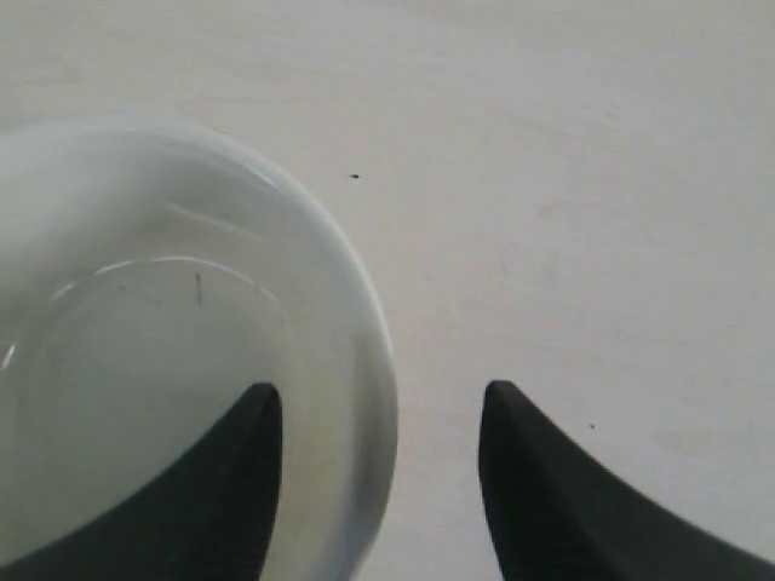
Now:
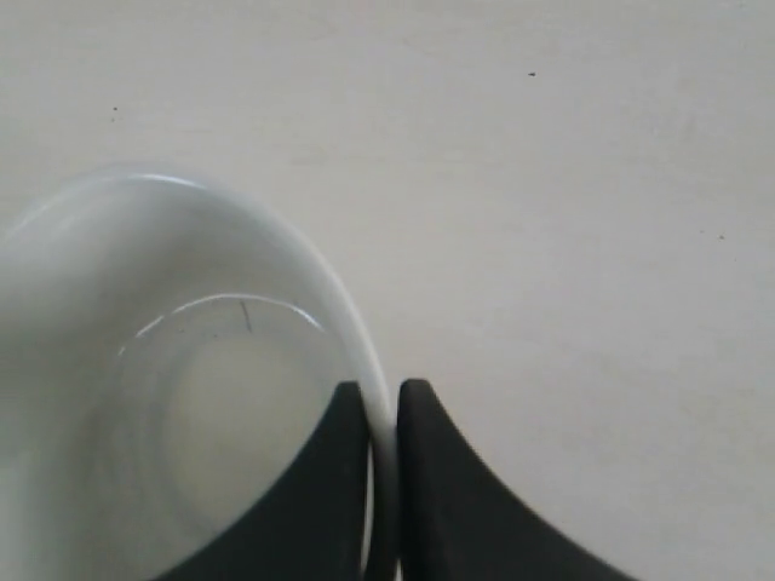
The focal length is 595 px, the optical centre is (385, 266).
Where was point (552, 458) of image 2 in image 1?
out of view
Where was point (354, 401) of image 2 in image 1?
on the gripper
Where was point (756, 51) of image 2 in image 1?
[638, 176]
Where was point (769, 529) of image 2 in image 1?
out of view
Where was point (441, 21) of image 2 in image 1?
[225, 81]
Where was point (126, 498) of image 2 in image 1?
out of view
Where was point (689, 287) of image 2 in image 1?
hidden
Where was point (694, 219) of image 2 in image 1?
[564, 403]
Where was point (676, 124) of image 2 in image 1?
[540, 266]
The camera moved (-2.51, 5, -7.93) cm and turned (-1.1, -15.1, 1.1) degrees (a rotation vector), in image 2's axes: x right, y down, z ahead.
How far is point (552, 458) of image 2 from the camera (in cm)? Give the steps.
Match in image 1: out of view, so can't triangulate
Depth: about 22.6 cm
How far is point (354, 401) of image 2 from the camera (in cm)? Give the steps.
Match in image 1: it moves with the camera, so can't triangulate
Depth: about 10.5 cm
